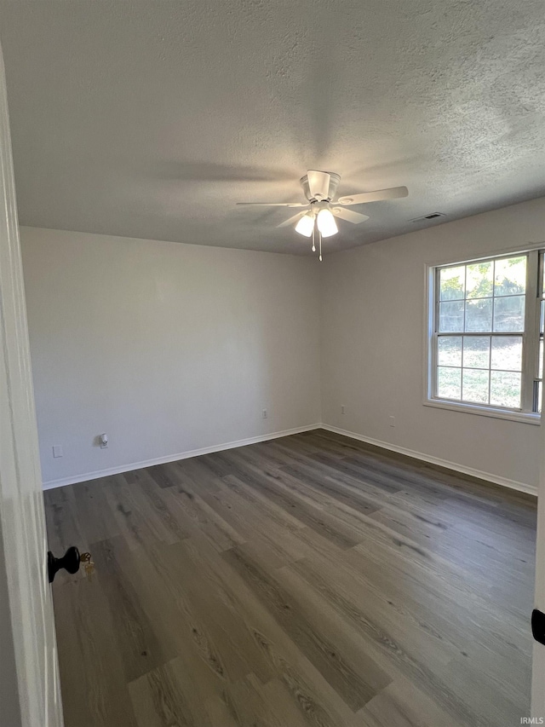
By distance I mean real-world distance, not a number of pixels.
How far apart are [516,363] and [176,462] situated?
12.4ft

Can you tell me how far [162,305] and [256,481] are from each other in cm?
226

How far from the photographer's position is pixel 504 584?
2.16m

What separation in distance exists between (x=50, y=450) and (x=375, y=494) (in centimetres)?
327

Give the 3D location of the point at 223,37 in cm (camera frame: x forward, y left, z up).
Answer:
(130, 18, 119)

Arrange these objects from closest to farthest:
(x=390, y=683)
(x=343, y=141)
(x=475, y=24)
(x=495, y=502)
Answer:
1. (x=475, y=24)
2. (x=390, y=683)
3. (x=343, y=141)
4. (x=495, y=502)

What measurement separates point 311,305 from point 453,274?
205cm

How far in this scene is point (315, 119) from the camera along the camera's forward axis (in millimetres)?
1793

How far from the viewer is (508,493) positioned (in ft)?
10.8

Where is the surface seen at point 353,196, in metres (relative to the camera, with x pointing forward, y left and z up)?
(2.22, -0.51, 1.04)

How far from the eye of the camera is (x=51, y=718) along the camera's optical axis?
1.99 feet

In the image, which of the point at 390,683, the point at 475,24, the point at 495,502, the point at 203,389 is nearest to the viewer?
the point at 475,24

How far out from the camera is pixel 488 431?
3.53 meters

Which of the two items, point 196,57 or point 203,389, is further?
point 203,389

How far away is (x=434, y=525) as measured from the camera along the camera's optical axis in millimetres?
2803

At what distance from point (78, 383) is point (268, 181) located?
2.80 meters

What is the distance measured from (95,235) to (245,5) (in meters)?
3.11

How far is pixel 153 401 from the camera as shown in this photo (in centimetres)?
420

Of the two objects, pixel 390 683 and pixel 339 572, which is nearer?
pixel 390 683

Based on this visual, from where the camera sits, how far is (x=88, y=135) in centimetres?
190

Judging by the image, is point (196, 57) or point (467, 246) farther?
point (467, 246)

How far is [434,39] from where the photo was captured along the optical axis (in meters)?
1.34

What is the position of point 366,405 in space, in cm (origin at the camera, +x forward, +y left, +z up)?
(480, -127, -56)
